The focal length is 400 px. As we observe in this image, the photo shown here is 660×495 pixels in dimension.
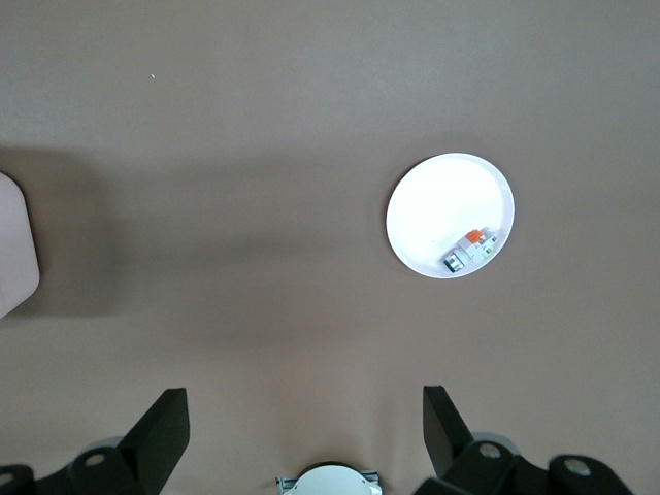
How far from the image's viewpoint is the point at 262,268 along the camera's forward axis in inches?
23.78

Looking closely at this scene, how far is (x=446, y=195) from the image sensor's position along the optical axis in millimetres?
573

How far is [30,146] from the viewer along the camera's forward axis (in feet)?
1.76

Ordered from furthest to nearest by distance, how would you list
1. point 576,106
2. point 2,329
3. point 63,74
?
point 2,329 > point 576,106 > point 63,74

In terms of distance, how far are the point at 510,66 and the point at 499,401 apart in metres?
0.54

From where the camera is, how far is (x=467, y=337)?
0.66 m

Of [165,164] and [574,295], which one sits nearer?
[165,164]

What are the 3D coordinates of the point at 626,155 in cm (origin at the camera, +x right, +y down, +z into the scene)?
(42.1, -13.5, 56.6)

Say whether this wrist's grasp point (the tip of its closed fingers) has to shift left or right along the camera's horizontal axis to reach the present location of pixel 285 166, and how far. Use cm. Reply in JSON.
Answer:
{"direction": "left", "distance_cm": 5.5}

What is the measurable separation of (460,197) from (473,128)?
0.10 m

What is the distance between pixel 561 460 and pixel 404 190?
0.49 m

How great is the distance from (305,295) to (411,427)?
32.1cm

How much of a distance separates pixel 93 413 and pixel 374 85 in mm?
701

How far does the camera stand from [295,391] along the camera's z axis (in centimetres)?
67.8

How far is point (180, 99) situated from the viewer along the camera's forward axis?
1.720 feet

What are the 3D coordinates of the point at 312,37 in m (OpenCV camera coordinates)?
(-0.025, -0.270, 0.506)

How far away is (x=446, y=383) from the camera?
68.2cm

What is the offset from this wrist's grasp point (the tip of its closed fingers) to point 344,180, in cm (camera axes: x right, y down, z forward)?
(2.9, -15.6, 40.3)

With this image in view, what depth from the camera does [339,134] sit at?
0.55 m

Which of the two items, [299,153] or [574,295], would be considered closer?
[299,153]

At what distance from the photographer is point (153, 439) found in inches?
4.70

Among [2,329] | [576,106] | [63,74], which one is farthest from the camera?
[2,329]

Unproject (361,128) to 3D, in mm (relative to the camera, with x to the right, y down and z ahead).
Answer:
(40, -165, 544)

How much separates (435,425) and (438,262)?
0.49 metres

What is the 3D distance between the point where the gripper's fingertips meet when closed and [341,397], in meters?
0.56

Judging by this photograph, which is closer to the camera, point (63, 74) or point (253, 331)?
point (63, 74)

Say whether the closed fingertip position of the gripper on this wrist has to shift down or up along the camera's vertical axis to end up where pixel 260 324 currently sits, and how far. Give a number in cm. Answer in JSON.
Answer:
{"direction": "down", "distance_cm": 6.0}
